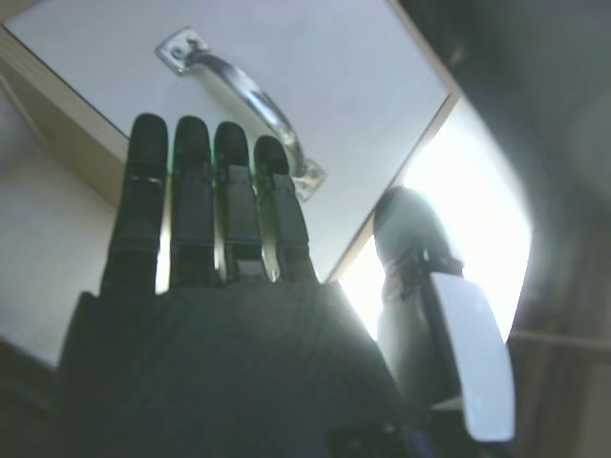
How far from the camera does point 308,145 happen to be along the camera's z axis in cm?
23.7

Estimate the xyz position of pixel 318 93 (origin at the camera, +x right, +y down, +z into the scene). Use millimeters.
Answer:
(9, -125, 245)

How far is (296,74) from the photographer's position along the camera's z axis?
0.772ft

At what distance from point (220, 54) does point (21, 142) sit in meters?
0.204

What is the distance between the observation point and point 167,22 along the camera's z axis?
7.37 inches

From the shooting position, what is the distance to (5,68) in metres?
0.152

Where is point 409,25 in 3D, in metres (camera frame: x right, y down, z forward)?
(0.104, -0.228, 0.303)

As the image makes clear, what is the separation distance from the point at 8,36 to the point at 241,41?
0.132m

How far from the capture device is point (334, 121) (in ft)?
0.825

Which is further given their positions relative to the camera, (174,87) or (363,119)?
(363,119)

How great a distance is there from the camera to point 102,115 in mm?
166

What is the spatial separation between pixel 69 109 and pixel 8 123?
125 millimetres

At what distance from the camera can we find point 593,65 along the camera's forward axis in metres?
0.580

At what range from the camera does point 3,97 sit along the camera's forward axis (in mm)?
197

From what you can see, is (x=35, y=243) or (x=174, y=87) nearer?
(x=174, y=87)

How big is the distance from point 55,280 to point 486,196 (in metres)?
0.807

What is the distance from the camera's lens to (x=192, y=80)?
0.634 feet

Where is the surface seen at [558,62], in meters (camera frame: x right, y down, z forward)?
(0.535, -0.395, 0.615)

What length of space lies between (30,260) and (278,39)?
311 mm

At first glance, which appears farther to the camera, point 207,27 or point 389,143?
point 389,143

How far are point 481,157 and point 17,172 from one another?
832mm
